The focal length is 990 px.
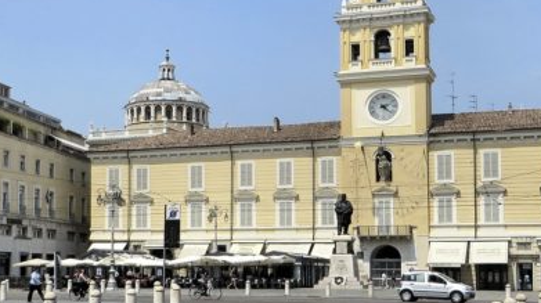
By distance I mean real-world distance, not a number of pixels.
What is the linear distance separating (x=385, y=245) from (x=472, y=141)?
8.28 meters

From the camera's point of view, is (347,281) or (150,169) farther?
(150,169)

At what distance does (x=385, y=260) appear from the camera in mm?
61242

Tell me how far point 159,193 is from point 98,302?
146ft

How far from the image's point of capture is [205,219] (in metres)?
65.5

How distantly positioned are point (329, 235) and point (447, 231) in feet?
24.6

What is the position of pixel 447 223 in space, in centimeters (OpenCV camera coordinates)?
(1066, 432, 5990)

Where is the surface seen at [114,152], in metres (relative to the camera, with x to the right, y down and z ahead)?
(-10.90, 0.10, 68.48)

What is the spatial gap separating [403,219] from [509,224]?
248 inches

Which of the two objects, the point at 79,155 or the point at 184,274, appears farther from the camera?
the point at 79,155

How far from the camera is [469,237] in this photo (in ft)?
195

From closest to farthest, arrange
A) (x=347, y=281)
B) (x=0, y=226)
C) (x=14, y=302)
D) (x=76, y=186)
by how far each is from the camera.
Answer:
(x=14, y=302), (x=347, y=281), (x=0, y=226), (x=76, y=186)

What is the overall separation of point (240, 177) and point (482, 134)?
1597 cm

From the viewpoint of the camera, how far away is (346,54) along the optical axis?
63.5 meters

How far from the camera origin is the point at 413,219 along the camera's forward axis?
60527mm

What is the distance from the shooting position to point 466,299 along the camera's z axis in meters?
40.8

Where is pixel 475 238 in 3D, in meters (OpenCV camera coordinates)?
(12.16, 5.17, 59.19)

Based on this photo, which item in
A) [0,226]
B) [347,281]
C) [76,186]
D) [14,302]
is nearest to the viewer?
[14,302]

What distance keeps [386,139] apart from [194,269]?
14760mm

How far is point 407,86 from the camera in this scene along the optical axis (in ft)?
202

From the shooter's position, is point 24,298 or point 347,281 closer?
point 24,298

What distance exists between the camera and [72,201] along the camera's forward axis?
73848mm

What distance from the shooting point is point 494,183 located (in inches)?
2337
